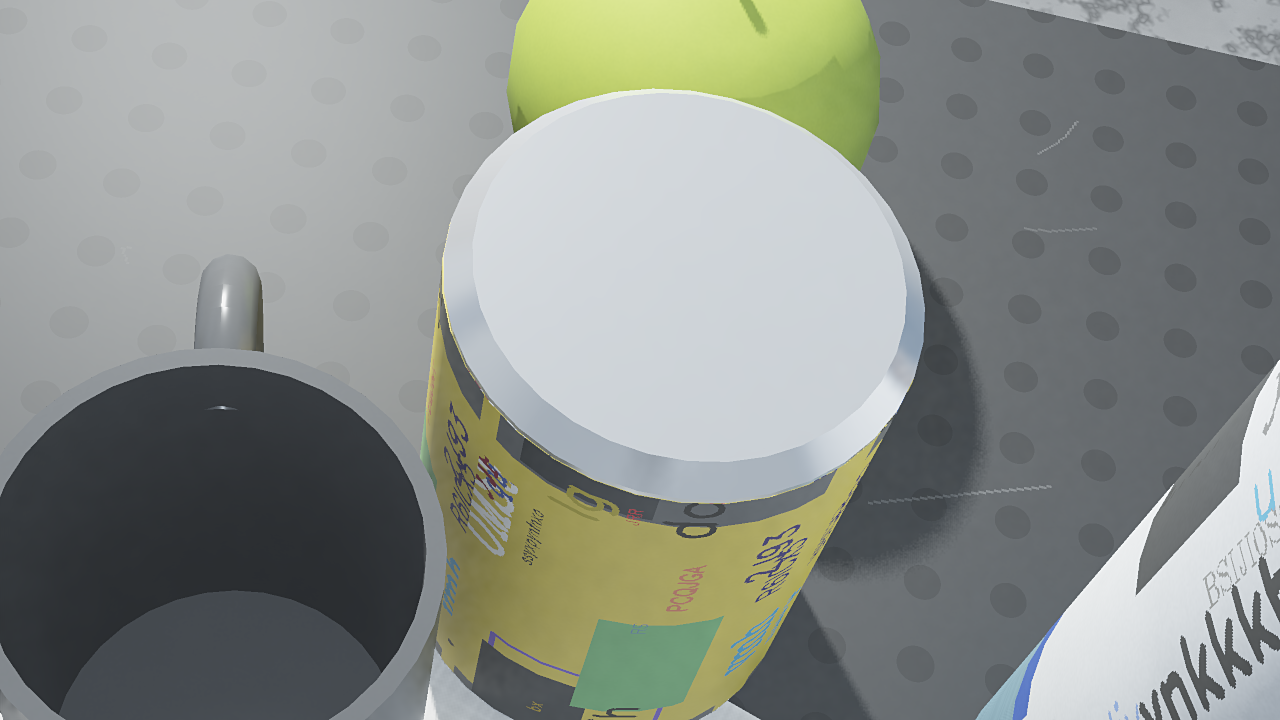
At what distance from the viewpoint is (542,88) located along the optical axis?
37.7 cm

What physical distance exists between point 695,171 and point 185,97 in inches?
6.73

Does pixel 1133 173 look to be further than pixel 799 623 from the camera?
Yes

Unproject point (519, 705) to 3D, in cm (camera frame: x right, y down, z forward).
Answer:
(-2.2, 6.3, 34.9)

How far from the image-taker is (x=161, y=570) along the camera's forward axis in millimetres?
346

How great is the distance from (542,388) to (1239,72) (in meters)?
0.273

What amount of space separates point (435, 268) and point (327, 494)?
0.101 meters

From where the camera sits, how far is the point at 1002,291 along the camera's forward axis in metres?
0.431

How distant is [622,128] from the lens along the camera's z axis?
0.298 meters

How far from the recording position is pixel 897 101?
1.491ft

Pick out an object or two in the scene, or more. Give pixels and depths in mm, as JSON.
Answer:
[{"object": "mug", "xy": [217, 540], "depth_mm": 342}]

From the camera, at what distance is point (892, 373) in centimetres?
28.3

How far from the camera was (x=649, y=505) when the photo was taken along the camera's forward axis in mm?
273

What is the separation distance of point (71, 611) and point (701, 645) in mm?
109

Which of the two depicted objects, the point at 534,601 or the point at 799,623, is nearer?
the point at 534,601

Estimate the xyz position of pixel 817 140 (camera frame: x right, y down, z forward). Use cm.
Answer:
(2.8, -3.5, 30.4)

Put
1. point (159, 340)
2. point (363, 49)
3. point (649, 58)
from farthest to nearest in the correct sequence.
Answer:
1. point (363, 49)
2. point (159, 340)
3. point (649, 58)

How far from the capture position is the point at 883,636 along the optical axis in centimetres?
38.2
